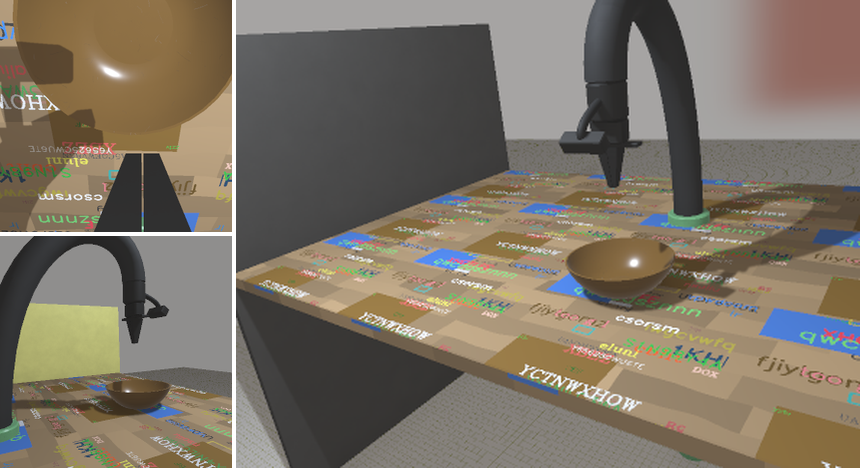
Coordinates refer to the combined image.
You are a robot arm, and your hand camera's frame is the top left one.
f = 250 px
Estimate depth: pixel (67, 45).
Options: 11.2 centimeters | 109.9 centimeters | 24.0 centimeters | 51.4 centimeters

24.0 centimeters

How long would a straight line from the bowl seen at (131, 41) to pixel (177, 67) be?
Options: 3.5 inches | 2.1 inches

2.1 inches

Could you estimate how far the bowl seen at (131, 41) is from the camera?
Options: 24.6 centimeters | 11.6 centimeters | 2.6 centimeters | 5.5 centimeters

24.6 centimeters

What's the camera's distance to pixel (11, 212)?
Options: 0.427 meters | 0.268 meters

0.427 meters

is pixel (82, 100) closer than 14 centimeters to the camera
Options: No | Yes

No

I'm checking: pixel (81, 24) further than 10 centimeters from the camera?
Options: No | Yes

Yes

